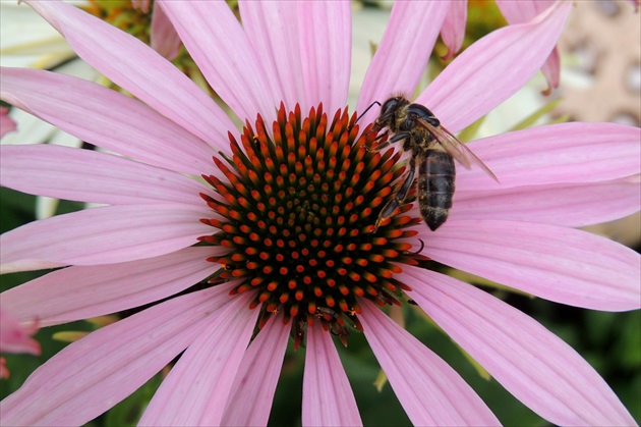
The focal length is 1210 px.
the orange spiky disc floret at (310, 220) width (real): 2.6 cm
the bee at (424, 157) to the orange spiky disc floret at (310, 220) dist: 1.4 cm
